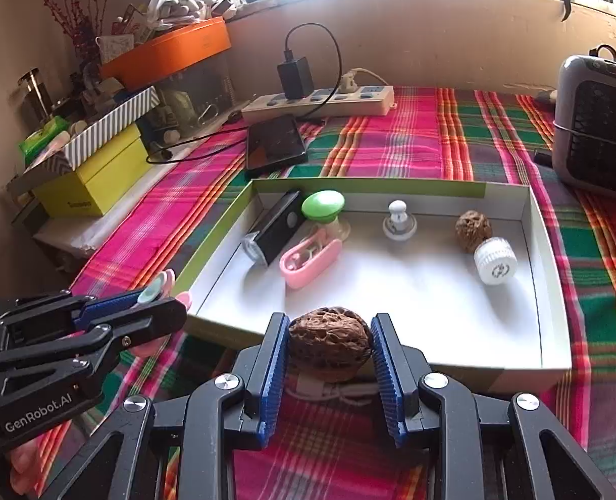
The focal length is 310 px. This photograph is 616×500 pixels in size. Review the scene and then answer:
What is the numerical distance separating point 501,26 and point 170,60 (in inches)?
22.96

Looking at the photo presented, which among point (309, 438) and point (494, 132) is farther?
point (494, 132)

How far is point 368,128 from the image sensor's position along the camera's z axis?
0.38 meters

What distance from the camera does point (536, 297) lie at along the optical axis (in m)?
0.16

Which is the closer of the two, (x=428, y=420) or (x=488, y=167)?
(x=428, y=420)

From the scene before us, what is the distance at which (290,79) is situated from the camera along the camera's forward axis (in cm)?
44.5

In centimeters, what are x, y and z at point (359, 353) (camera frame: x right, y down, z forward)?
(1.8, 3.7, 10.5)

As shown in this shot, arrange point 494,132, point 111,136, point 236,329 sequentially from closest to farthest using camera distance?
point 236,329
point 494,132
point 111,136

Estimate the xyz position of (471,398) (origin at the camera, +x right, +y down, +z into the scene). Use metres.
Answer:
(0.042, 0.040, 0.067)

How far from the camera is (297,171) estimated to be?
1.111ft

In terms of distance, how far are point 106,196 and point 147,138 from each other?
0.21 m

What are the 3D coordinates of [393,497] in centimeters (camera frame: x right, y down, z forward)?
(3.9, 12.2, 11.2)

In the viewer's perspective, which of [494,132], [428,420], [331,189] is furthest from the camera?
[494,132]

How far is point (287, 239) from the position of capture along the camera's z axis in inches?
9.97

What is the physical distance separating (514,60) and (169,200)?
608mm

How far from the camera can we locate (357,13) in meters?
0.45

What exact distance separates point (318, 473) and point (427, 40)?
61.4cm

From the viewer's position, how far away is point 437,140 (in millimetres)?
331

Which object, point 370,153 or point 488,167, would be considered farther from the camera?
point 370,153

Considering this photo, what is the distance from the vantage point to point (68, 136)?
1.506 feet

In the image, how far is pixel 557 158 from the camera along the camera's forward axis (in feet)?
0.71

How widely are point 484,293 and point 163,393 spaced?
0.747ft

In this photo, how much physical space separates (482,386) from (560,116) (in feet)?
0.80
